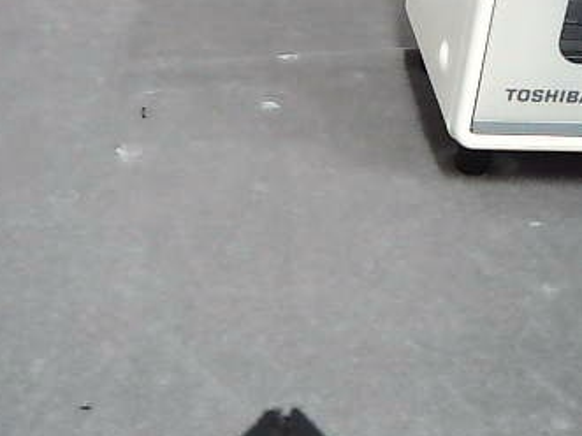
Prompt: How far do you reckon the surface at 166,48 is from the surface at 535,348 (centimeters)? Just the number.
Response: 35.3

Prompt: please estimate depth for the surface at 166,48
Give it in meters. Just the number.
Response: 0.560

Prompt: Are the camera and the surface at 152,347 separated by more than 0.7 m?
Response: nope

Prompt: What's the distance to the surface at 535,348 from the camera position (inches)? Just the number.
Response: 12.1

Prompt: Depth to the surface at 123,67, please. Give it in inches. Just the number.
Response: 20.8

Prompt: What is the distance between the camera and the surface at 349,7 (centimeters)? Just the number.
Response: 64.0

